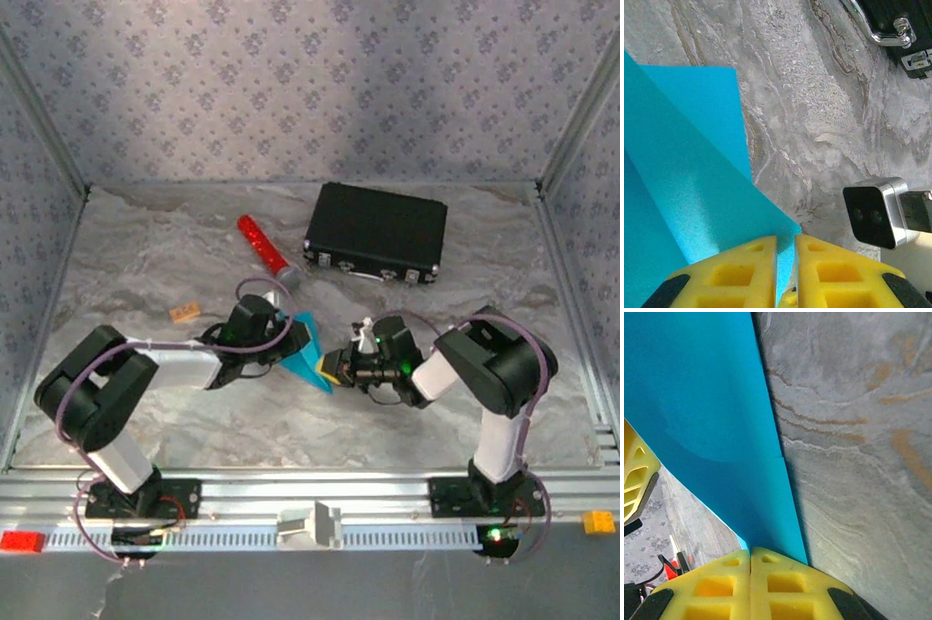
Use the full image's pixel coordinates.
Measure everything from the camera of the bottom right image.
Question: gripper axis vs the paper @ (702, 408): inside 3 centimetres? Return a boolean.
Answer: false

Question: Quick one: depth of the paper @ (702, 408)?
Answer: about 7.9 centimetres

